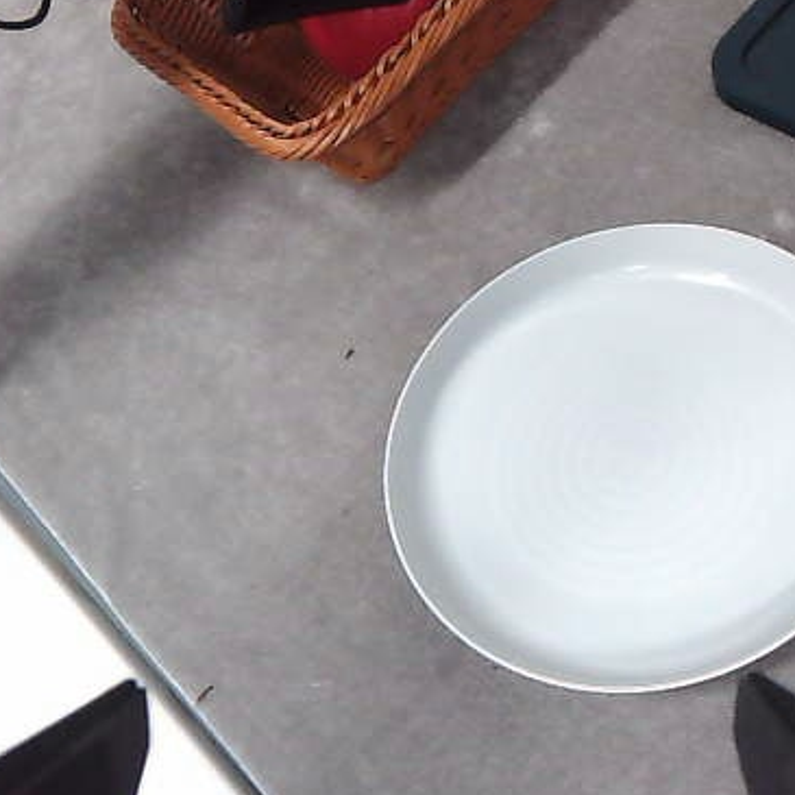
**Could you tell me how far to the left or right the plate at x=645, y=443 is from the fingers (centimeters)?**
7.6 centimeters to the right.

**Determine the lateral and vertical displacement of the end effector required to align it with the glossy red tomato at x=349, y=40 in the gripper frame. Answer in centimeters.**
Shift 4.3 centimeters to the left and 9.4 centimeters up.

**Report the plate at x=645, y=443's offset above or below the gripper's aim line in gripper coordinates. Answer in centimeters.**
The up/down offset of the plate at x=645, y=443 from the tool axis, in the gripper's own frame, is 5.1 centimeters down.

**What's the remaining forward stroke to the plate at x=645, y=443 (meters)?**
Roughly 0.243 meters ahead of the tips.

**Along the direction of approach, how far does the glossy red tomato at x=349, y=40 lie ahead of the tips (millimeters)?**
It's 391 millimeters.

